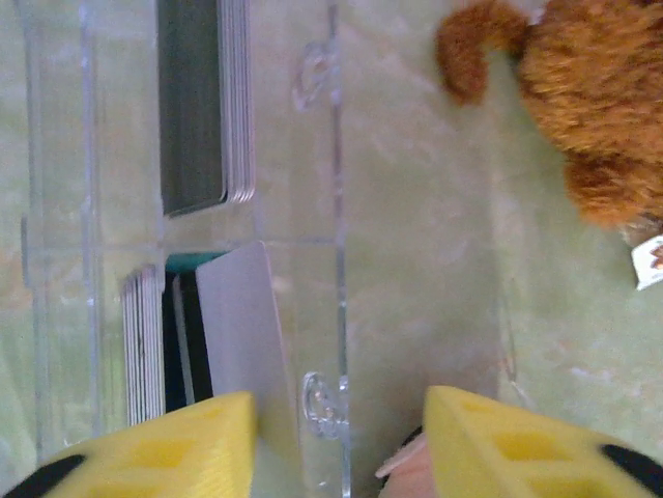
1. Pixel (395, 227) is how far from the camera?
8.6 in
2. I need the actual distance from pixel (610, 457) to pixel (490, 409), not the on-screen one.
0.8 in
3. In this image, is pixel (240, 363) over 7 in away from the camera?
no
